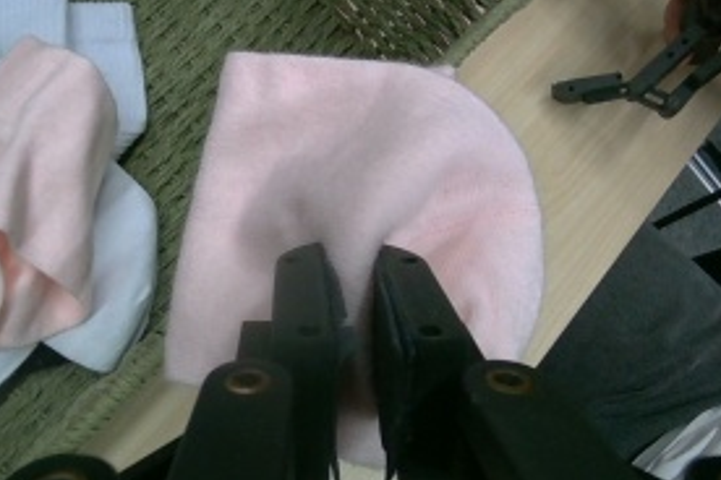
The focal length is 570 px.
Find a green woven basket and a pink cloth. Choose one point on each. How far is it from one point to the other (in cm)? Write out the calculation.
Green woven basket: at (367, 1), depth ≈ 29.8 cm
Pink cloth: at (359, 160), depth ≈ 12.0 cm
Difference across the image ≈ 11.7 cm
Depth difference = 29.8 - 12.0 = 17.8 cm
Total distance = √(difference across the image² + depth difference²) = √(11.7² + 17.8²) = 21.3 cm
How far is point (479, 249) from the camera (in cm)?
11.7
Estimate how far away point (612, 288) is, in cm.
45.8
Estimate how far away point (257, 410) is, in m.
0.065
